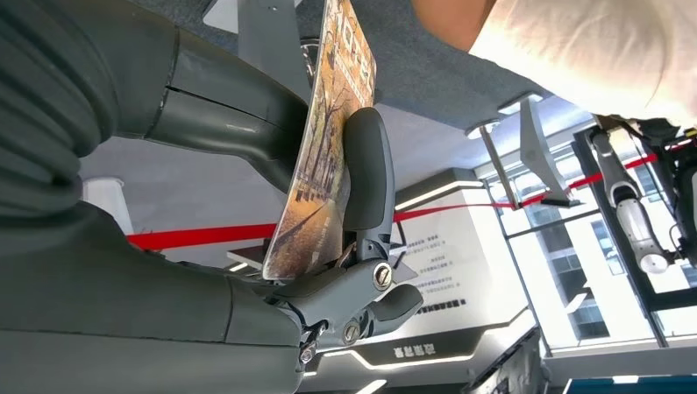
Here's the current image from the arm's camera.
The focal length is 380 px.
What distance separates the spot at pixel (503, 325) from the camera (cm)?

About 482.7 cm from the camera.

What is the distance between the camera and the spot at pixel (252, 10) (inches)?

That's 50.0 in.

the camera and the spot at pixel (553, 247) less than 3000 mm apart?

no

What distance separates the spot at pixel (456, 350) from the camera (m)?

The spot at pixel (456, 350) sits about 5.010 m away.

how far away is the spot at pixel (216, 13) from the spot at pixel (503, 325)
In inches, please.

190.4 in or so.

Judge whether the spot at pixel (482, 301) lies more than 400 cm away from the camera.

yes

